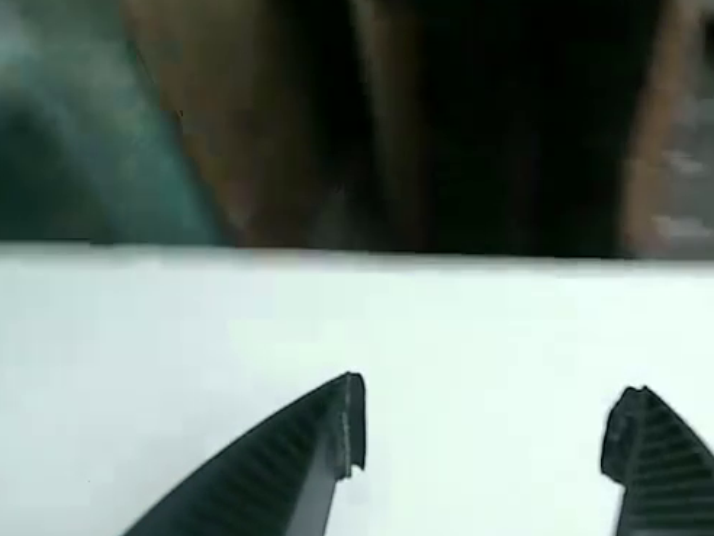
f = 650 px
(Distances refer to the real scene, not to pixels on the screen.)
the spot at <504, 83> ↔ the spot at <495, 368> distance ... 595mm
the spot at <616, 288> to the spot at <707, 127> dist ... 1586mm
range to the spot at <584, 99> ... 856mm
deeper object, the spot at <504, 83> vs the spot at <250, 360> ... the spot at <504, 83>
